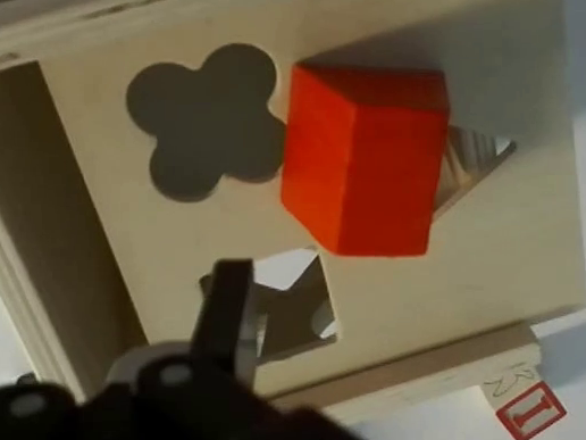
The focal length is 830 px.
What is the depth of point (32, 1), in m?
0.202
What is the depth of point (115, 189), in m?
0.215
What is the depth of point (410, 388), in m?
0.255
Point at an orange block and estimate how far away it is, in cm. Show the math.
Location: (368, 111)
Opposite edges: (354, 255), (372, 70)
Span in the image = √((372 - 354)² + (255 - 70)²) = 186 px
Actual span ≈ 4.6 cm
Distance = focal length × actual span / span in the image = 830 × 4.6 / 186 = 20.5 cm
